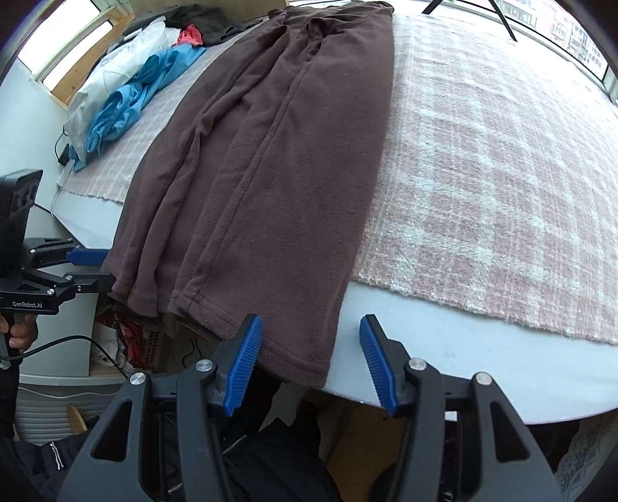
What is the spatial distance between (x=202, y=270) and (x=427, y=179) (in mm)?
157

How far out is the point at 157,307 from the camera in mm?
162

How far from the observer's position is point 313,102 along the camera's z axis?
0.144 meters

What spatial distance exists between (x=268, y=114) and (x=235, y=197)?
0.077m

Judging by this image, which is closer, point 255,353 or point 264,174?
point 255,353

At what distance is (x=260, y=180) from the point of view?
5.56 inches

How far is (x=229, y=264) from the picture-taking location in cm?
13.6

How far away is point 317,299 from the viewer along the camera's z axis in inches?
4.94

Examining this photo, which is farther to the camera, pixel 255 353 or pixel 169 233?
pixel 169 233

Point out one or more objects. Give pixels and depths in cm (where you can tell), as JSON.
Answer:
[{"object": "white table", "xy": [443, 359], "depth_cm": 11.1}, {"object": "pink plaid blanket", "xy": [482, 174], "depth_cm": 13.1}, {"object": "trousers", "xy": [277, 174], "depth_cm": 14.0}, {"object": "white garment", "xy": [115, 66]}, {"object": "blue garment", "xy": [131, 100]}]

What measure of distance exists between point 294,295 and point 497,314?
124 millimetres

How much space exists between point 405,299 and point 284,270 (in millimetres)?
71

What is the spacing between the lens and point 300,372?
0.387 ft

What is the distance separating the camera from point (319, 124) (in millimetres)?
140

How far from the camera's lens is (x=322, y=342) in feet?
0.396

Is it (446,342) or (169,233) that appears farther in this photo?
(169,233)

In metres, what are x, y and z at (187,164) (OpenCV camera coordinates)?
(-0.107, -0.081, 0.177)

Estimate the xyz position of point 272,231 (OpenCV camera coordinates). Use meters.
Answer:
(-0.022, -0.015, 0.135)
